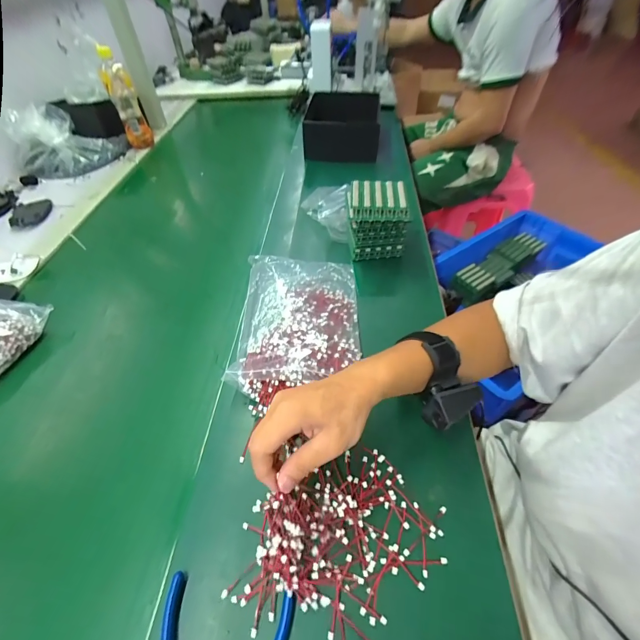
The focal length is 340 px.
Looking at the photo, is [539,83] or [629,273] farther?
[539,83]

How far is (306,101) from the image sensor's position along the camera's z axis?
1114mm

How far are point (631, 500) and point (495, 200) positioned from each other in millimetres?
1304

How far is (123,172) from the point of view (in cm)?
89.1

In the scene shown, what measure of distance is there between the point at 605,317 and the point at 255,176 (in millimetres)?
1538

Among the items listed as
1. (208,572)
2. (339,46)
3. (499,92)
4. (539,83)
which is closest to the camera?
(208,572)

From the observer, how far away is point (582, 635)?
331 mm

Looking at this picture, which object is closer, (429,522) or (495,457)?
(429,522)

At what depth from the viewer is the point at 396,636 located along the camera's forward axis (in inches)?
10.45

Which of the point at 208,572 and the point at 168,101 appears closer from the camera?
the point at 208,572

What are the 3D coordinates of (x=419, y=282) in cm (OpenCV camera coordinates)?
(17.4, -6.5, 58.9)

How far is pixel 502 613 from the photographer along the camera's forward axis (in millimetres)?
272

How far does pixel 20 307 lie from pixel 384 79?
1264 mm

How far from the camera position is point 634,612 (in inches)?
10.06

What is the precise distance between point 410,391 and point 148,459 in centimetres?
37.7

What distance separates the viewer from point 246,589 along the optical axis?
11.19 inches

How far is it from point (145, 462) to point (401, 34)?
181.8 centimetres

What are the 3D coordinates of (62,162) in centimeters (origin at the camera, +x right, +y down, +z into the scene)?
(-65.5, -40.0, 85.6)

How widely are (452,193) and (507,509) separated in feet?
3.614

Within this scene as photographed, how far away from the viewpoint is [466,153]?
1160 millimetres

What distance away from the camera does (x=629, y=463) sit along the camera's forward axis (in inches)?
9.41

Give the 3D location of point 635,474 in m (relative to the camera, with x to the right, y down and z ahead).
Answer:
(0.220, 0.108, 0.235)

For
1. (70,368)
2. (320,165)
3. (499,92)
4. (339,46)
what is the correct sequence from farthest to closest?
(339,46) → (499,92) → (320,165) → (70,368)
